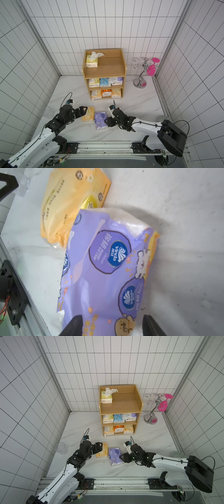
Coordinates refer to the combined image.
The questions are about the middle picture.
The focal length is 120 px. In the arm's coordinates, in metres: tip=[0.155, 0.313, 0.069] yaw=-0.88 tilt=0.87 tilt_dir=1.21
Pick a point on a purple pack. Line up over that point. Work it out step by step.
Purple pack: at (108, 267)
Going straight down, the gripper lands at: (120, 319)
Offset right in the picture ~ -0.009 m
Offset up in the picture ~ 0.044 m
Picture right, in the arm's axes = (cos(yaw), sin(yaw)) = (cos(-0.88), sin(-0.88)) = (0.637, -0.771)
Picture up, in the arm's axes = (-sin(yaw), cos(yaw)) = (0.771, 0.637)
Move = offset right * picture right + offset up * picture up = -0.009 * (0.637, -0.771) + 0.044 * (0.771, 0.637) = (0.028, 0.035) m
Target = tip + move = (0.155, 0.313) + (0.028, 0.035) = (0.183, 0.348) m
Length of the move = sqrt(0.028**2 + 0.035**2) = 0.045 m
Lined up before moving (within 0.02 m)? 0.045 >= 0.02, so no
